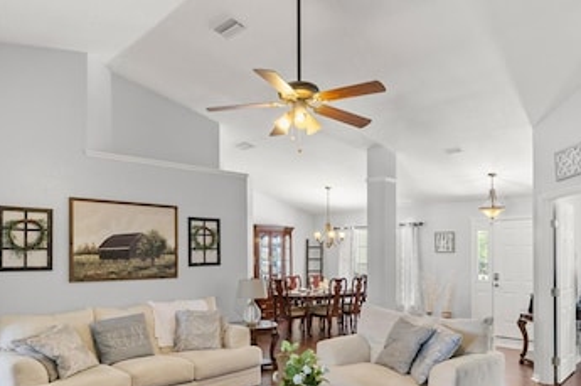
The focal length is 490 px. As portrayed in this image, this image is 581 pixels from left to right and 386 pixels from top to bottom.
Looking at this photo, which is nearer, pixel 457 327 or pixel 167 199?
pixel 457 327

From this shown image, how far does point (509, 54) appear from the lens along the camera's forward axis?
4.13m

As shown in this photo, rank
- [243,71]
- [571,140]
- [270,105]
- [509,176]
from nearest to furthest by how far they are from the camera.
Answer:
[270,105] < [571,140] < [243,71] < [509,176]

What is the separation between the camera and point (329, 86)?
5.45 meters

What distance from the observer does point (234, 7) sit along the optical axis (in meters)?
4.38

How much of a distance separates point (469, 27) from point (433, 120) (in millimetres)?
1967

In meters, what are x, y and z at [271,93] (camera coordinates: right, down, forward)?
(-0.20, -1.14, 5.94)

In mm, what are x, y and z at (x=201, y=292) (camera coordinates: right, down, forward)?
(-1052, 1200, 5789)

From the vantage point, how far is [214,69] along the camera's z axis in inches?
213

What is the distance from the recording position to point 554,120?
4749 mm

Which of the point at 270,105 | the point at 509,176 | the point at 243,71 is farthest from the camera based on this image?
the point at 509,176

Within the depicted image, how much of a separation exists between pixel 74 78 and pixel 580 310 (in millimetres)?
5970

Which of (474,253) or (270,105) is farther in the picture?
(474,253)

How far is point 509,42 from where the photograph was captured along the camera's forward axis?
395cm

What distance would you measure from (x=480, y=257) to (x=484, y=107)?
4105mm

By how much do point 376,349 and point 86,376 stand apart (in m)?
2.41

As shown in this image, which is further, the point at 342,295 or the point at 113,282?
the point at 342,295

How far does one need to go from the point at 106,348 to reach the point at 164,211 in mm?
1731

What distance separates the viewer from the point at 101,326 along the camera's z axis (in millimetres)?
4361

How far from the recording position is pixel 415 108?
5560 millimetres

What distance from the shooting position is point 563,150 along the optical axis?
15.0ft

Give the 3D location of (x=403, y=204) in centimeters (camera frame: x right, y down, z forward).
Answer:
(229, 26, 978)

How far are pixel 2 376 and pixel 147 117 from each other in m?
3.29
